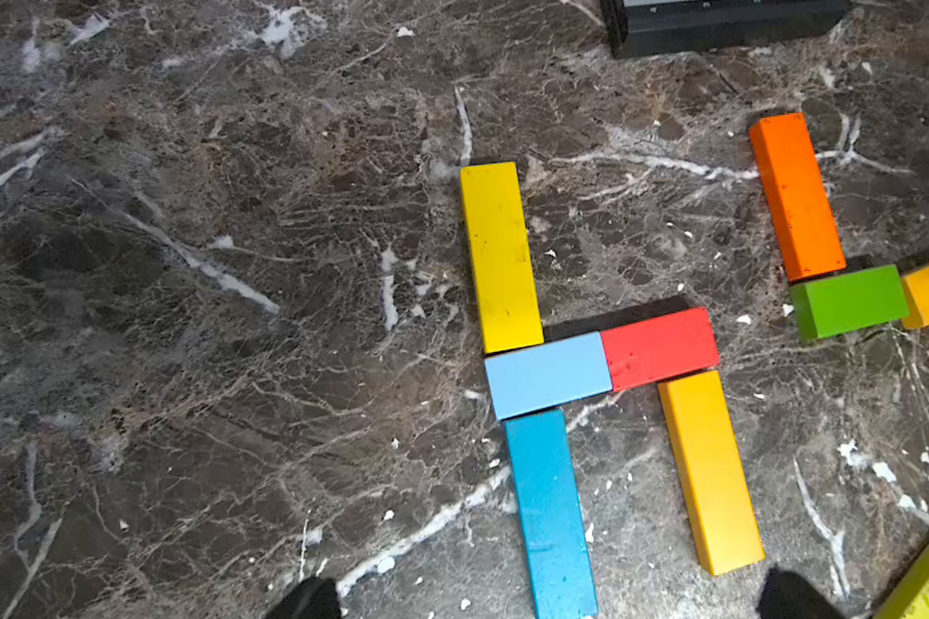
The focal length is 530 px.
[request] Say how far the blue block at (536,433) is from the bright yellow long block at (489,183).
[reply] 12.0 cm
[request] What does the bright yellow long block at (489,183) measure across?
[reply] 2.9 cm
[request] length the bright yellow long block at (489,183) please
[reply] 9.0 cm
